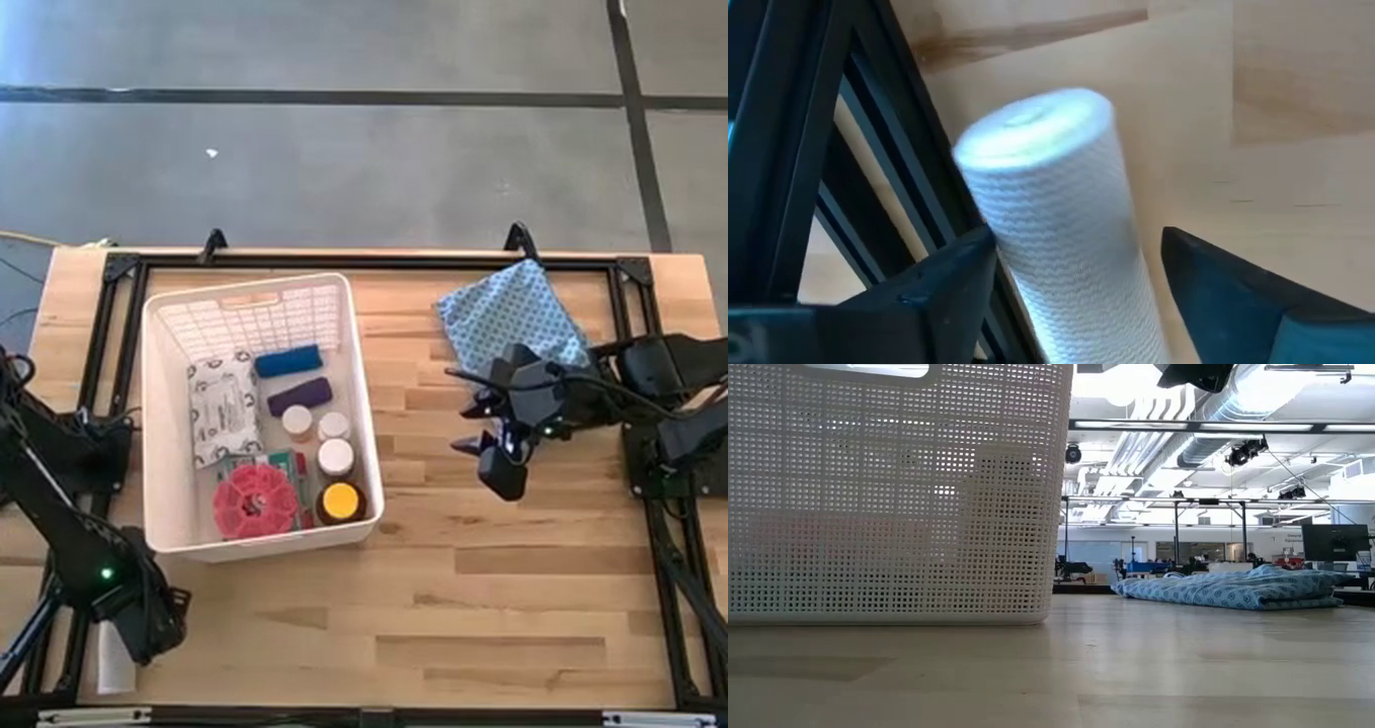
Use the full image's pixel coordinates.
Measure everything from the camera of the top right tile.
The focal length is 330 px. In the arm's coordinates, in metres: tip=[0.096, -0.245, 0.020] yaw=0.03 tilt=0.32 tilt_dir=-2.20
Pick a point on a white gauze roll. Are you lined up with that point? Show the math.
White gauze roll: pixel (1056, 217)
Going straight down, the gripper lands at: (1084, 241)
Error right in the picture ≈ -0.006 m
Error up in the picture ≈ 0.022 m
Picture right, in the arm's axes = (cos(yaw), sin(yaw)) = (cos(0.03), sin(0.03)) = (1.000, 0.030)
Picture up, in the arm's axes = (-sin(yaw), cos(yaw)) = (-0.030, 1.000)
Move = error right × picture right + error up × picture up = -0.006 × (1.000, 0.030) + 0.022 × (-0.030, 1.000) = (-0.007, 0.022) m
Goal = tip + move = (0.096, -0.245) + (-0.007, 0.022) = (0.089, -0.223) m
Distance to move = √((-0.007)² + 0.022²) = 0.023 m
Lined up (within 0.02 m)? 0.023 ≥ 0.02, so no
